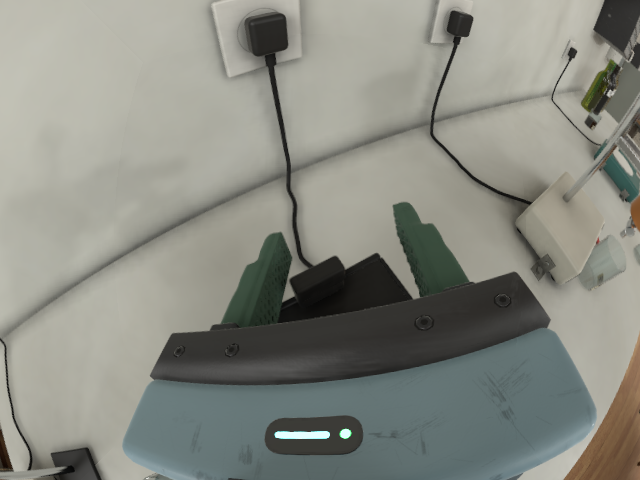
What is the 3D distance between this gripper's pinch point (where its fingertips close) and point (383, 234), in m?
0.20

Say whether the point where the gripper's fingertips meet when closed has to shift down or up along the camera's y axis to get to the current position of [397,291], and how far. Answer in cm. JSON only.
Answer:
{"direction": "down", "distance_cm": 3.5}

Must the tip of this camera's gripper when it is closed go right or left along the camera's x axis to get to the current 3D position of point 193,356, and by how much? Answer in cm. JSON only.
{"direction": "left", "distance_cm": 4.9}

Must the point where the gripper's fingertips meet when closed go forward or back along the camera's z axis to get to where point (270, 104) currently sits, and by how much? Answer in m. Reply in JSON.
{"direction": "forward", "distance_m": 0.127}

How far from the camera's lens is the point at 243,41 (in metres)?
0.19

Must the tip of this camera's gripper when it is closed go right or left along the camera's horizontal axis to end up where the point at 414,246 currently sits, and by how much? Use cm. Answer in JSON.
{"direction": "right", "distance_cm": 2.7}

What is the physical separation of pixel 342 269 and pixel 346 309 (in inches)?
1.12

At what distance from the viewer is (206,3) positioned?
0.15m

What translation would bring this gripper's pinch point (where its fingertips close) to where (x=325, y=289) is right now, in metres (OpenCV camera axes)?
(-0.009, 0.030, -0.016)

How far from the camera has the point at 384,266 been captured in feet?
0.52

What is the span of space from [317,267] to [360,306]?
3.7 centimetres

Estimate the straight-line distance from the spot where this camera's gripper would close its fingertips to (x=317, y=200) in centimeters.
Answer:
21.7

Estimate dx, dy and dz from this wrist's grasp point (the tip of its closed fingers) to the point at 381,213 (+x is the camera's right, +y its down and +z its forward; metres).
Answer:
(0.073, -0.032, 0.199)

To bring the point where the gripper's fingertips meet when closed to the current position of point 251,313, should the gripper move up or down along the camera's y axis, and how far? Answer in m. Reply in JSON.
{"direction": "down", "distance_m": 0.033}

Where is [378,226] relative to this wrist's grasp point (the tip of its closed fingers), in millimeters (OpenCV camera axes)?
(66, -13, 189)

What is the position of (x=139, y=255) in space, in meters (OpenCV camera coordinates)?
(-0.266, 0.023, 0.323)

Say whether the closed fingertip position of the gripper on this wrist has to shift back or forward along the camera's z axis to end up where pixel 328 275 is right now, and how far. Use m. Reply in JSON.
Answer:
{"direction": "back", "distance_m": 0.025}

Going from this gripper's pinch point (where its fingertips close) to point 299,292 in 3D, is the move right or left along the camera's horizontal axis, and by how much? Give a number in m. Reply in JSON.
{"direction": "left", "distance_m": 0.021}

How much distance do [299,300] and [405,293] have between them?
0.204 feet

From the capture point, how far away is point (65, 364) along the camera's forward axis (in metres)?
0.23
